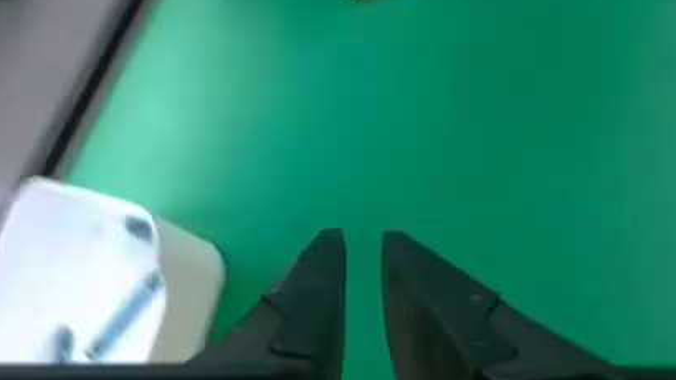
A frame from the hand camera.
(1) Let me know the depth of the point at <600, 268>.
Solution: Around 0.281 m
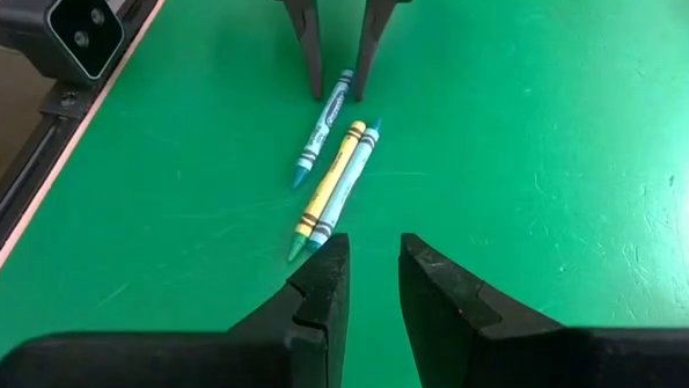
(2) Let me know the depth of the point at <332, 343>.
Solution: Around 0.065 m
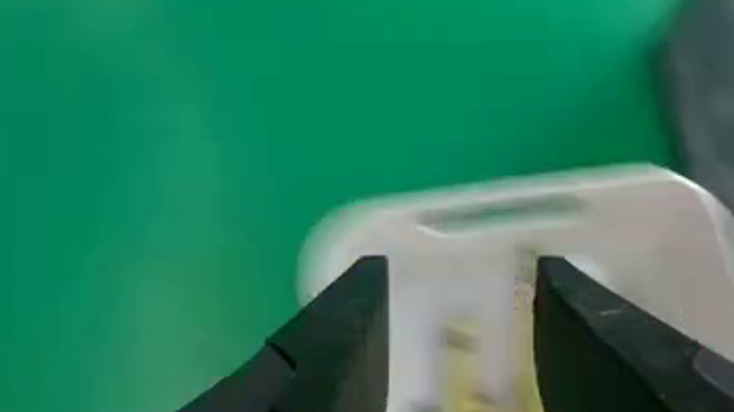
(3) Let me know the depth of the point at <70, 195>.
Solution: Around 0.289 m
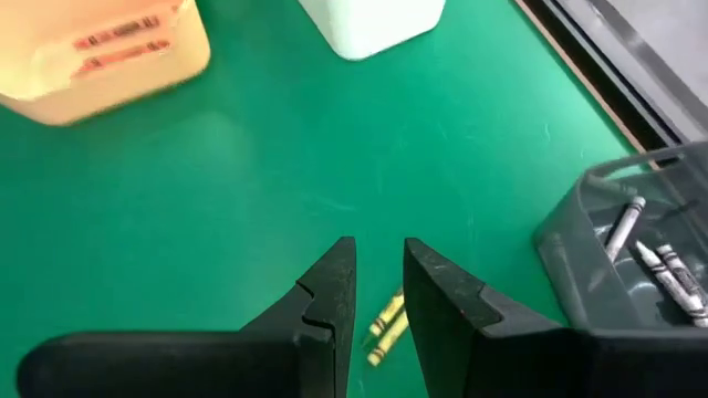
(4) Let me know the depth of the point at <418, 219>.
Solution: Around 0.296 m
